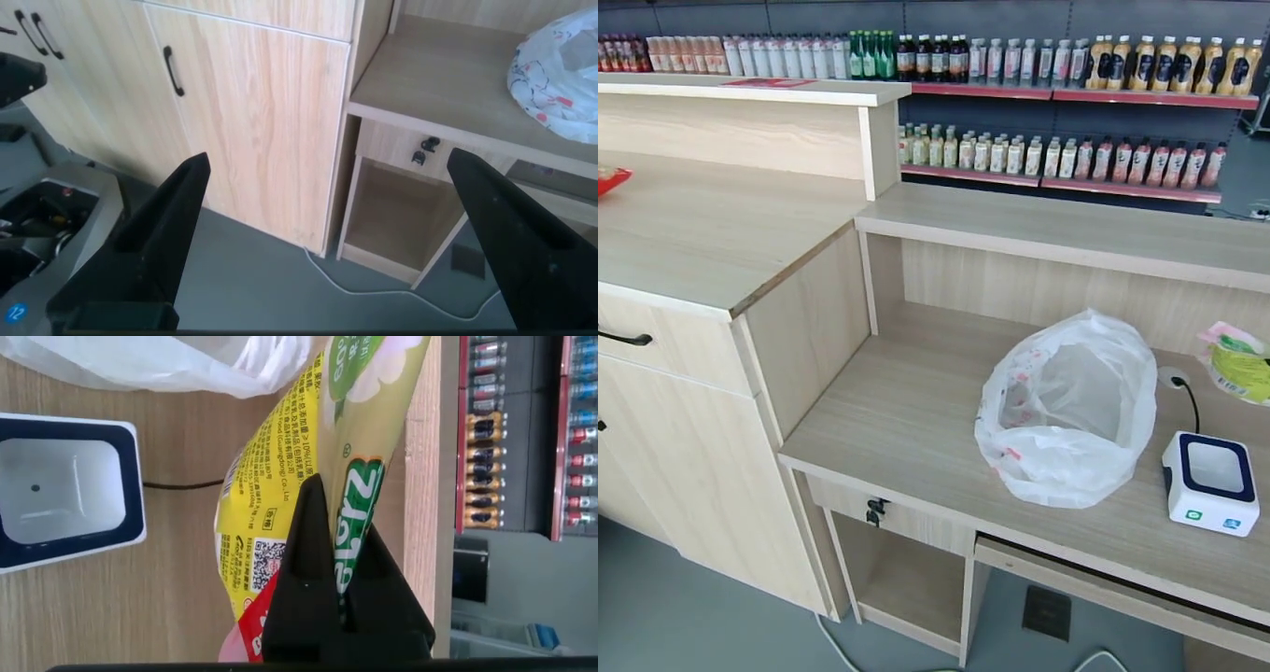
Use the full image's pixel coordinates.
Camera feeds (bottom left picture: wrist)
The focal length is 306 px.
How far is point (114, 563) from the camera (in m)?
0.281
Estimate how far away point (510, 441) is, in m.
1.920
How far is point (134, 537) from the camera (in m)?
0.227
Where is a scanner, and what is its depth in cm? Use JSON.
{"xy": [64, 489], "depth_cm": 19.5}
